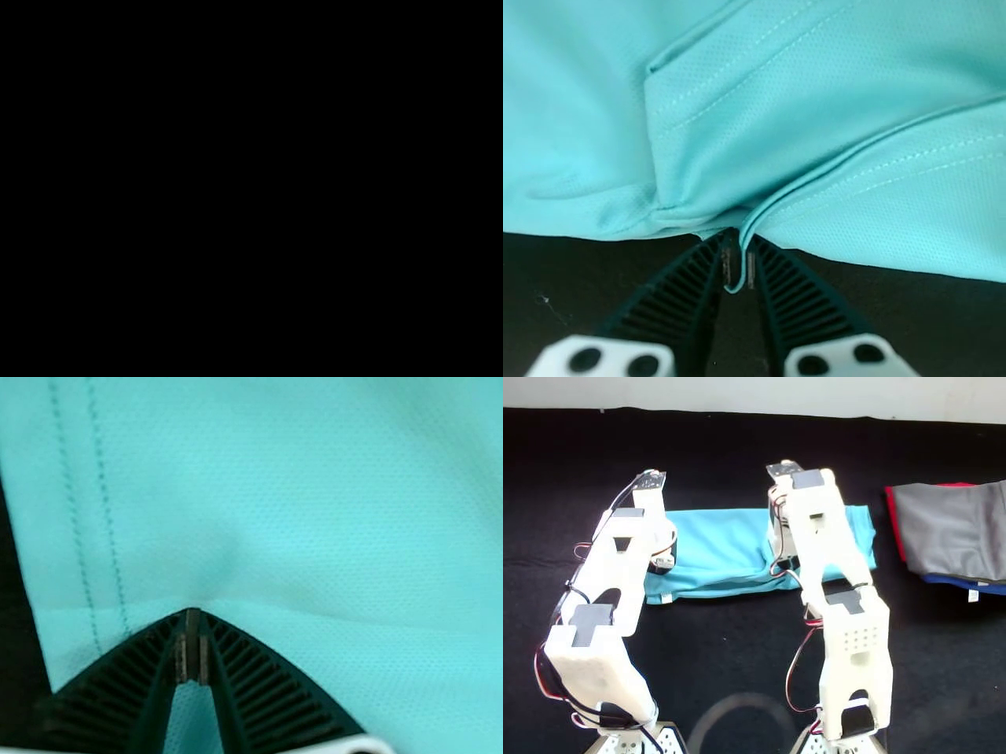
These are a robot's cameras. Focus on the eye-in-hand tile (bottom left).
the teal shirt at [310, 487] → the surface at [224, 696] length ... 0.06 m
the surface at [406, 527] distance to camera ... 0.13 m
distance camera to the teal shirt at [310, 487] ... 0.12 m
depth separation the surface at [180, 500] to the surface at [497, 728] ... 0.03 m
distance from camera to the surface at [293, 731] ... 0.08 m
measured distance the surface at [497, 728] to the surface at [180, 500] ... 0.11 m
